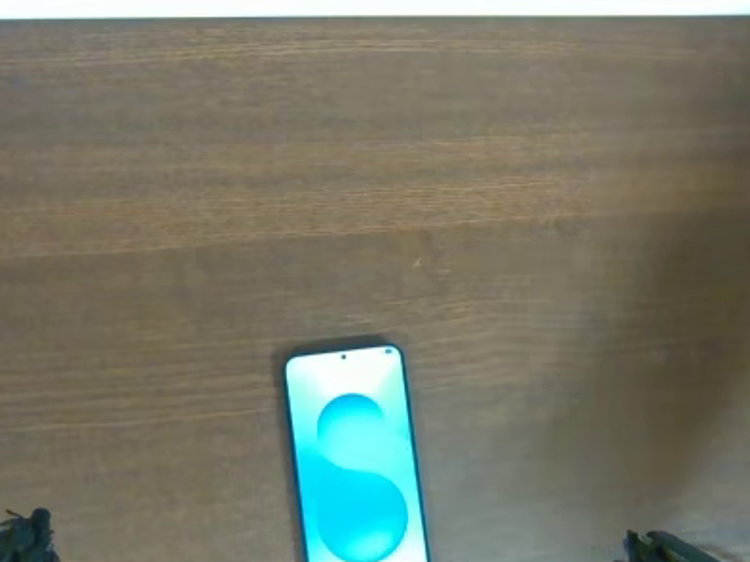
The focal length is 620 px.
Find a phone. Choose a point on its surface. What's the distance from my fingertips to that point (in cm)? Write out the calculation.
Where the fingertips would meet: pixel (342, 559), depth ≈ 9.5 cm
Phone: pixel (344, 384), depth ≈ 37.8 cm
Ahead = object depth - fingertip depth = 37.8 - 9.5 = 28.3 cm
Right of the fingertips ≈ -0.2 cm
Down from the fingertips ≈ -0.7 cm
Straight-line distance = √(ahead² + right² + down²) = √(28.3² + (-0.2)² + (-0.7)²) = 28.3 cm
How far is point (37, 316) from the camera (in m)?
0.360
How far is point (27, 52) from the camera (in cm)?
37.2
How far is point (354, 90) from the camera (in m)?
0.408
